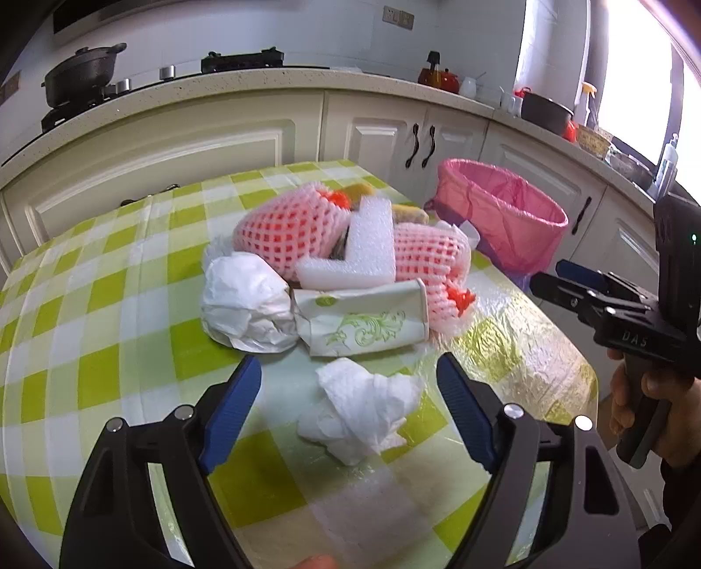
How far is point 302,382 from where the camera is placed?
7.26 inches

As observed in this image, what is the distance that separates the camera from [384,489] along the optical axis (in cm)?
13.5

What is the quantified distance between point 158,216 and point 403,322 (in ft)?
1.236

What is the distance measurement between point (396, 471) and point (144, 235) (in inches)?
15.52

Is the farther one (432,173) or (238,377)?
(432,173)

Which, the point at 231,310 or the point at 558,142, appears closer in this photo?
the point at 231,310

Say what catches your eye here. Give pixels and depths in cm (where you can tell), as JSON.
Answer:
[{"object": "green-checked table", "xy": [87, 307]}, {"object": "crushed paper cup", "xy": [363, 318], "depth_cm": 19.1}, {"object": "crumpled white tissue", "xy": [359, 407], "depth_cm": 13.0}, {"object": "white paper ball", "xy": [246, 302], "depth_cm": 14.9}, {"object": "black pot", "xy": [83, 74]}]

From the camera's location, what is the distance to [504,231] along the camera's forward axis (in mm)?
313

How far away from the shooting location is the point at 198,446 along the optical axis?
6.4 centimetres

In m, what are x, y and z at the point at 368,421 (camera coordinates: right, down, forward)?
(0.010, 0.067, 0.125)

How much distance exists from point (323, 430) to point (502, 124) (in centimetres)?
94.5

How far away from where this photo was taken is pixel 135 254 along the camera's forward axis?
259mm

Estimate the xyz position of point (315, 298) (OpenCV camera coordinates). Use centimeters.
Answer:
(-2.2, 0.7, 17.9)

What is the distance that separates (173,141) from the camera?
355mm

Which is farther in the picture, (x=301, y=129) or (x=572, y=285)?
(x=301, y=129)

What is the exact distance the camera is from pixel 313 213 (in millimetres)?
186

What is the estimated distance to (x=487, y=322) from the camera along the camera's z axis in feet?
0.808

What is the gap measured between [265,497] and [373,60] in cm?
136.9
